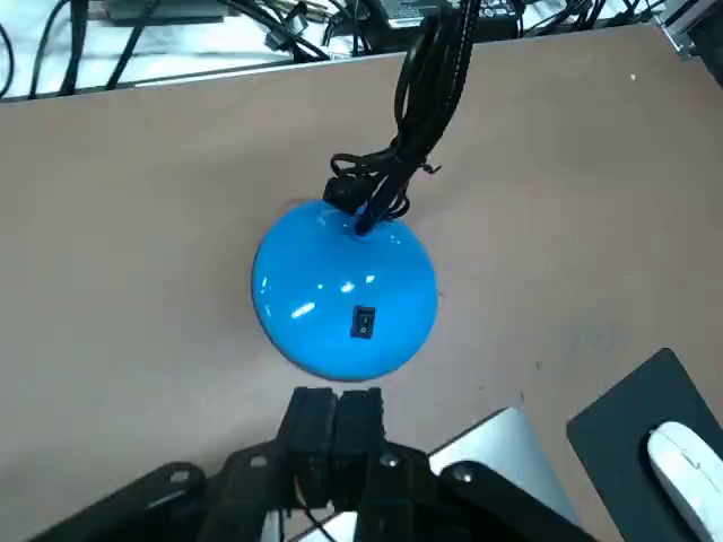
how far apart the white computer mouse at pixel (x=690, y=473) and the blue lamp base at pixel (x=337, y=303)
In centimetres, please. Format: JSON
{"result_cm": 31.4}

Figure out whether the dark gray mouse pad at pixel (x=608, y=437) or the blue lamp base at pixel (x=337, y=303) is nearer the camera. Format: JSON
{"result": "blue lamp base"}

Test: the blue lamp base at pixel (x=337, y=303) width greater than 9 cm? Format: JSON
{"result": true}

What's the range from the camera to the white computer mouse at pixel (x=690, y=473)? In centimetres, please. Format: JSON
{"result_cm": 34.6}

